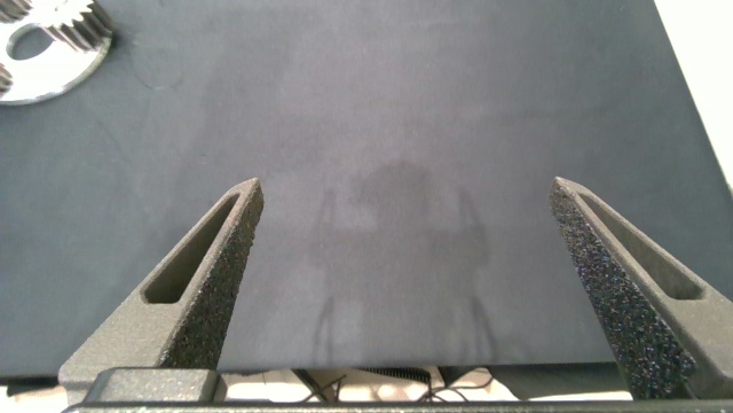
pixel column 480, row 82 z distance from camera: 0.323 m
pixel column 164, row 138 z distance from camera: 0.314 m
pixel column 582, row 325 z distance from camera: 0.250 m
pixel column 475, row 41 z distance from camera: 0.339 m
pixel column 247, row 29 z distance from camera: 0.354 m
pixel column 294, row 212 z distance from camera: 0.285 m
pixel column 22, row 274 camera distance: 0.277 m
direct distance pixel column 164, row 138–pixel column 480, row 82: 0.275 m
